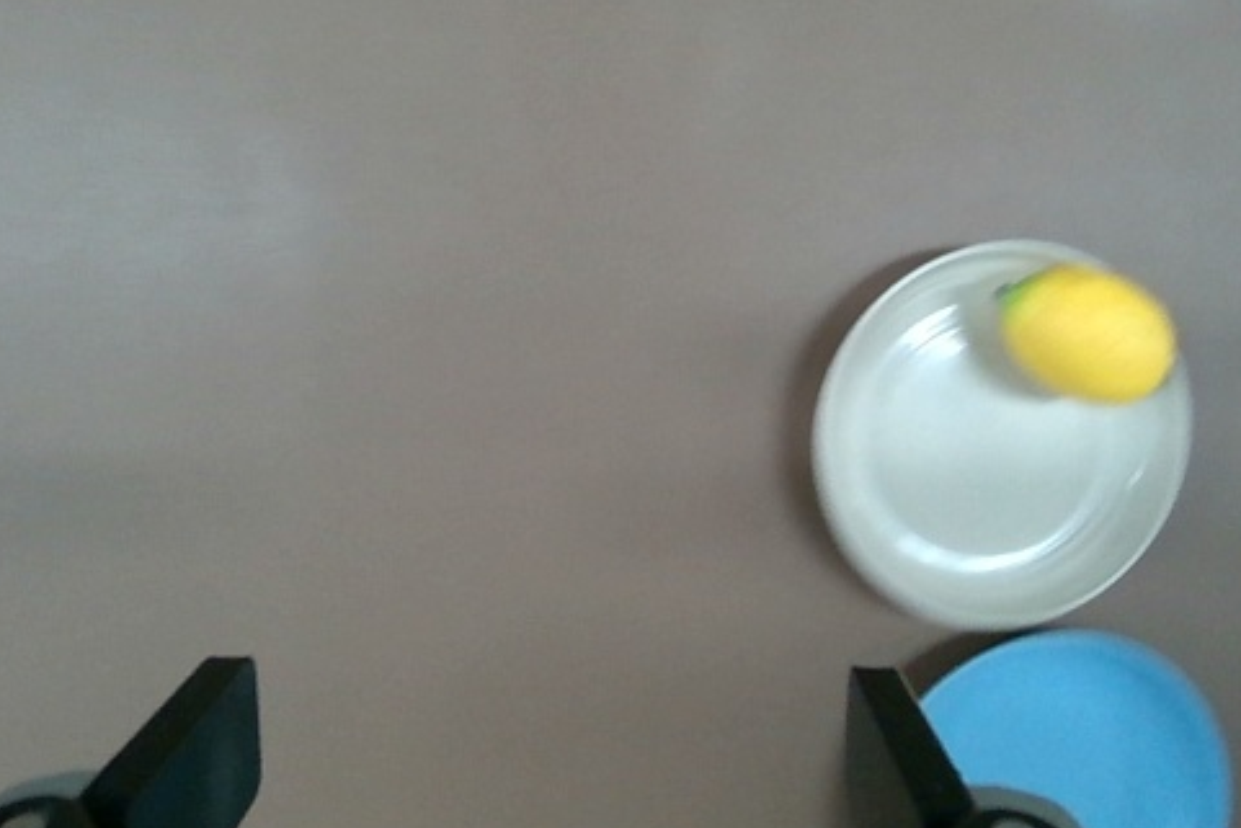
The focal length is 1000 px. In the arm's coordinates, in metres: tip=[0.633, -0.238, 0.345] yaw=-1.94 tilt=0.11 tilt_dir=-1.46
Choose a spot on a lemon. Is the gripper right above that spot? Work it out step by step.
Lemon: at (1082, 326)
Where the gripper would land: (530, 436)
Error right in the image ≈ 0.260 m
Error up in the image ≈ 0.051 m
Image right, in the arm's axes = (cos(yaw), sin(yaw)) = (cos(-1.94), sin(-1.94)) = (-0.361, -0.933)
Image up, in the arm's axes = (-sin(yaw), cos(yaw)) = (0.933, -0.361)
Move = error right * image right + error up * image up = 0.260 * (-0.361, -0.933) + 0.051 * (0.933, -0.361) = (-0.046, -0.261) m
Target = tip + move = (0.633, -0.238) + (-0.046, -0.261) = (0.587, -0.499) m
Length of the move = sqrt((-0.046)^2 + (-0.261)^2) = 0.265 m
Lined up (within 0.02 m)? 0.265 >= 0.02, so no
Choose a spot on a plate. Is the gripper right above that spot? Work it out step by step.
Plate: at (989, 499)
Where the gripper would land: (530, 436)
Error right in the image ≈ 0.239 m
Error up in the image ≈ -0.041 m
Image right, in the arm's axes = (cos(yaw), sin(yaw)) = (cos(-1.94), sin(-1.94)) = (-0.361, -0.933)
Image up, in the arm's axes = (-sin(yaw), cos(yaw)) = (0.933, -0.361)
Move = error right * image right + error up * image up = 0.239 * (-0.361, -0.933) + (-0.041) * (0.933, -0.361) = (-0.125, -0.208) m
Target = tip + move = (0.633, -0.238) + (-0.125, -0.208) = (0.508, -0.446) m
Length of the move = sqrt((-0.125)^2 + (-0.208)^2) = 0.243 m
Lined up (within 0.02 m)? 0.243 >= 0.02, so no
